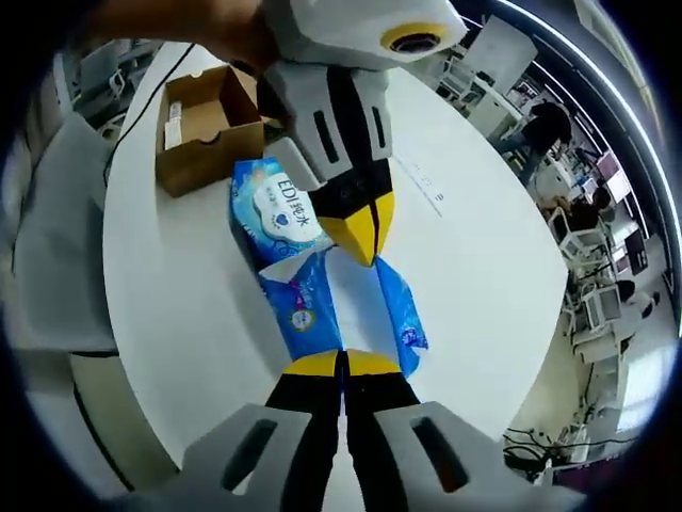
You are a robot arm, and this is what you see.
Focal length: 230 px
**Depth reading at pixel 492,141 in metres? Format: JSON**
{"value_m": 2.185}

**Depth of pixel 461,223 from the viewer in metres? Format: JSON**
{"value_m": 0.403}

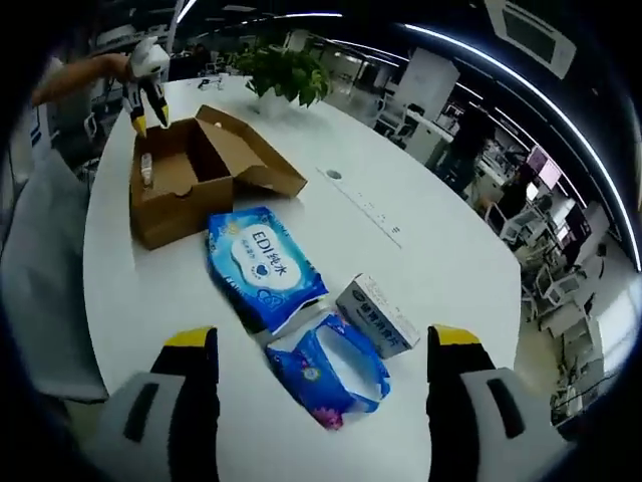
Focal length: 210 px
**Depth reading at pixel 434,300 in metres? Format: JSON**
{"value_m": 0.351}

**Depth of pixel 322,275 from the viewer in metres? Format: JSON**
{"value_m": 0.321}

